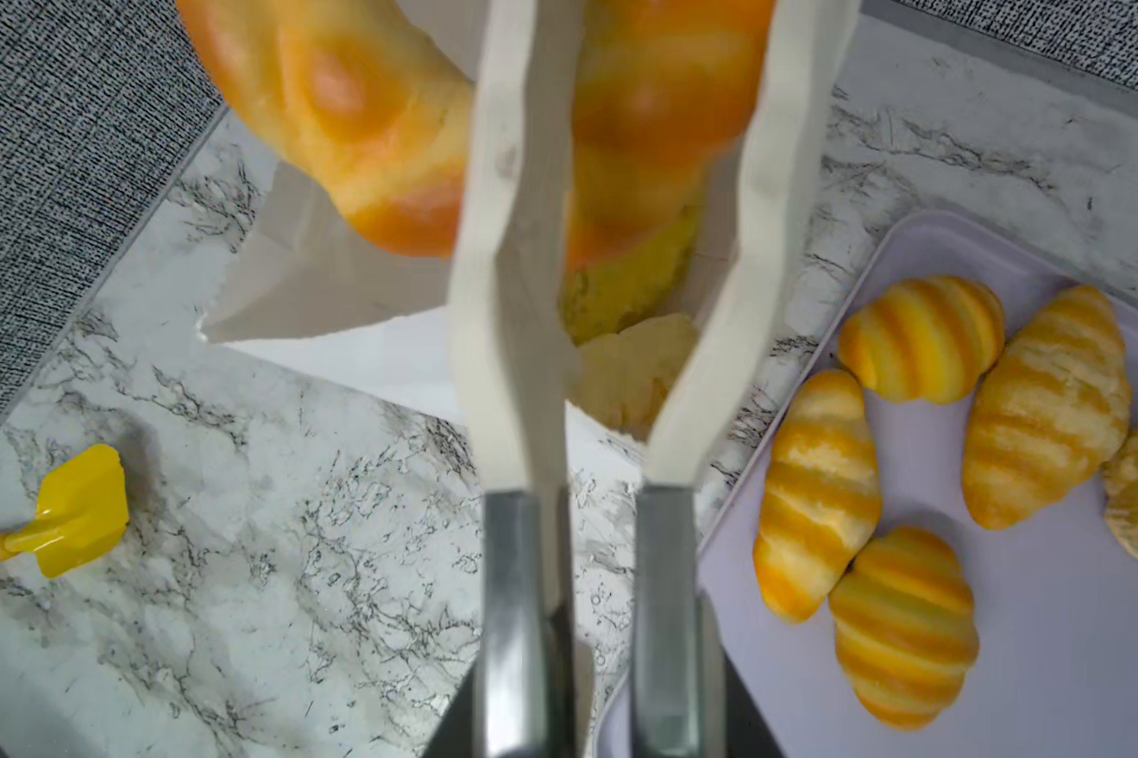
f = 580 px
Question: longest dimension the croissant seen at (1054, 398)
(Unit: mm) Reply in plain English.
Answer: Looks like 114 mm.

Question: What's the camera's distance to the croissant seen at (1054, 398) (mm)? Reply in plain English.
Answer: Maybe 295 mm.

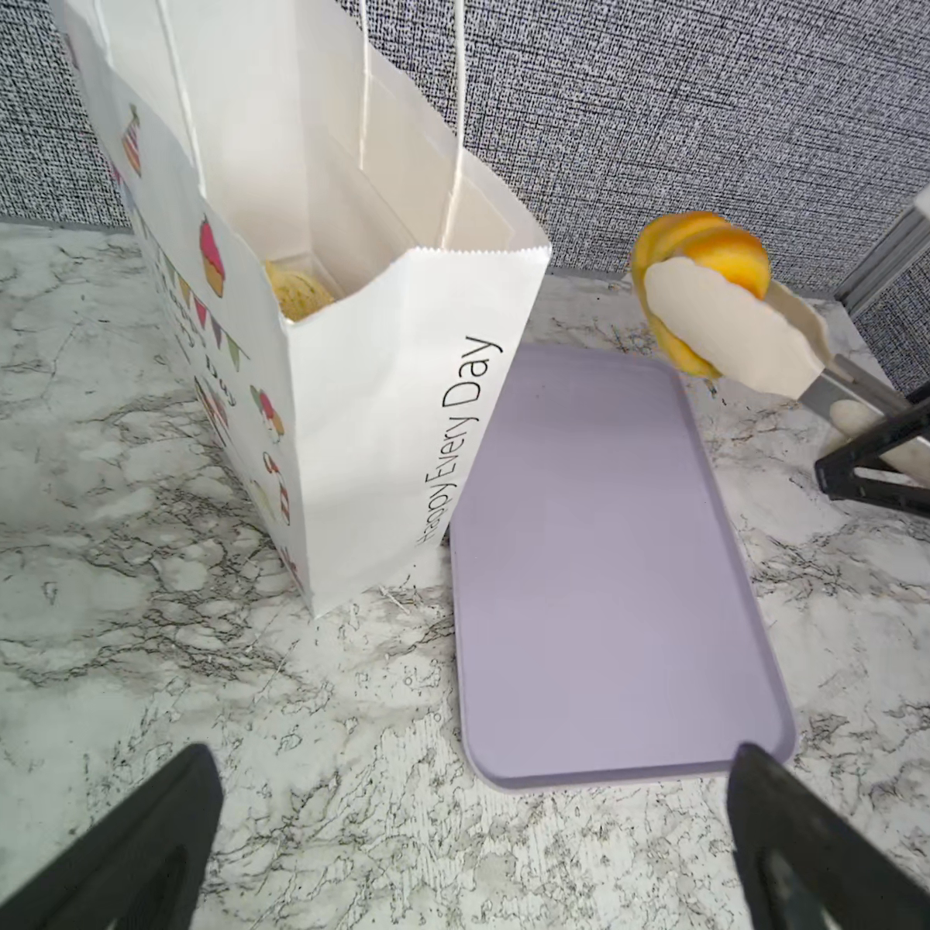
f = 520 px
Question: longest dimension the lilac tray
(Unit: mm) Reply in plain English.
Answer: Looks like 381 mm.

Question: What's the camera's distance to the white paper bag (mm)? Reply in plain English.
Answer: Maybe 322 mm.

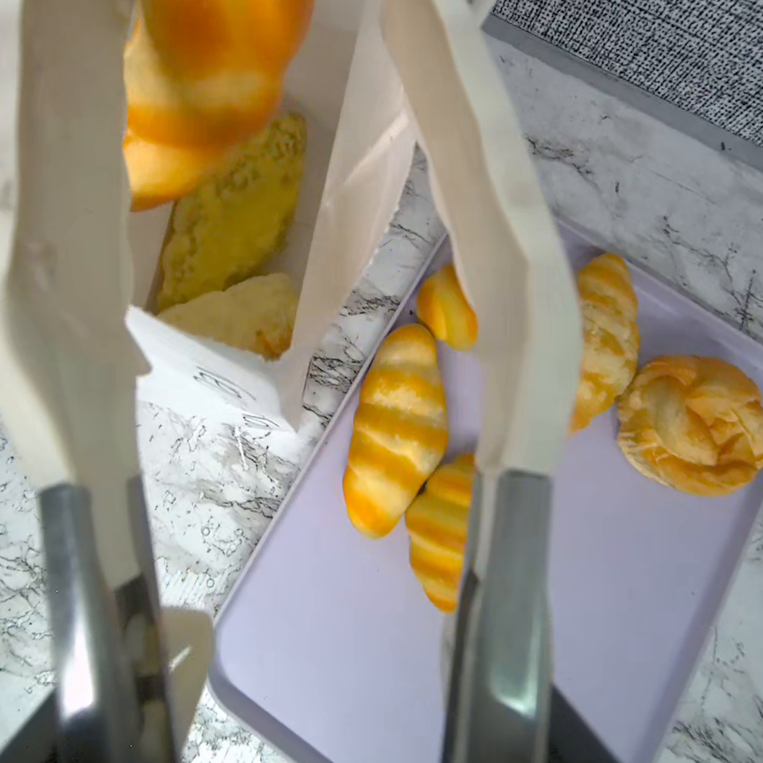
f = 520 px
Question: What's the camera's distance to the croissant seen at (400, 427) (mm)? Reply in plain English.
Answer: Maybe 325 mm.

